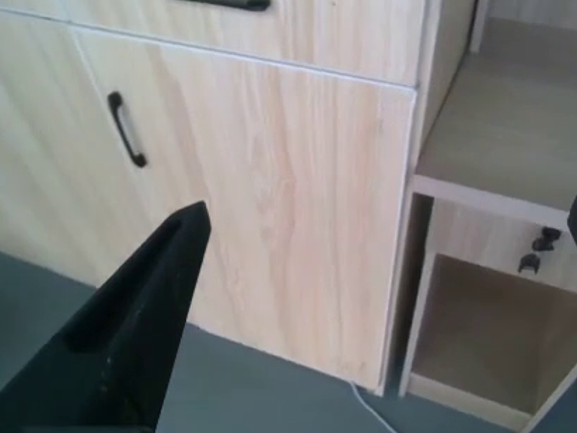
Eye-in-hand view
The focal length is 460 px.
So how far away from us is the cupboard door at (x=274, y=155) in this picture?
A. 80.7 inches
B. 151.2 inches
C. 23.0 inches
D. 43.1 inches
C.
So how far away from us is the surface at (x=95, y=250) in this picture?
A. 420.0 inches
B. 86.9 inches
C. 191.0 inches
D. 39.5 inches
D.
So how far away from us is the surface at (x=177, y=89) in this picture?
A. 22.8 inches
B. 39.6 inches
A.
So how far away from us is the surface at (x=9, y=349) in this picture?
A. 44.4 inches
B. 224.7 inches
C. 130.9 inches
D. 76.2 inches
A.
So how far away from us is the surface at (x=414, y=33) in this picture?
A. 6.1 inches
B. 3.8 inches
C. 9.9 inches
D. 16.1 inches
D.
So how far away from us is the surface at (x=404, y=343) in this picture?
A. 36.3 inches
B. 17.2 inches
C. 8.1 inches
A.
